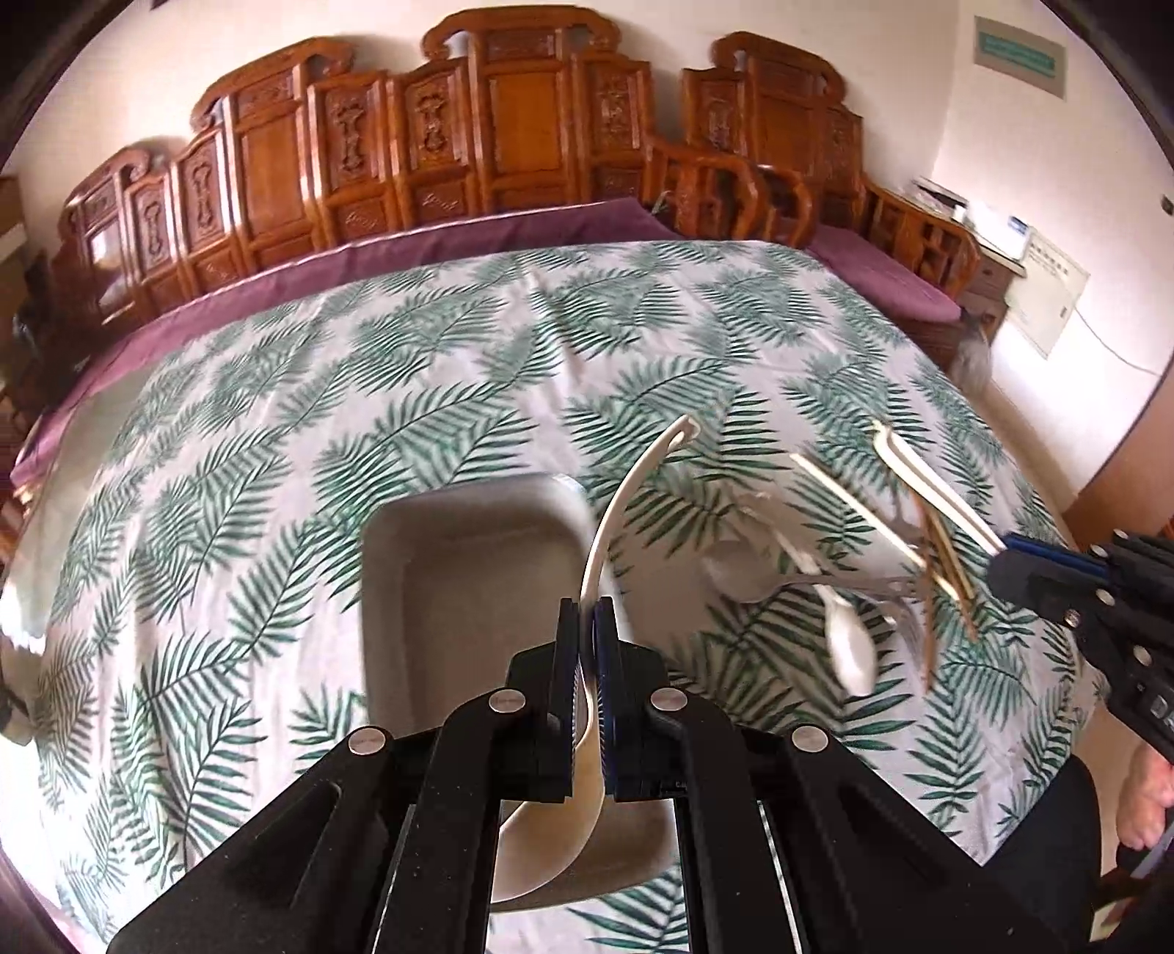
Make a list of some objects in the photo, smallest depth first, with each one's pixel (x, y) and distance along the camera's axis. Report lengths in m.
wooden chopstick: [927, 587], 0.261 m
purple seat cushion: [899, 294], 0.818 m

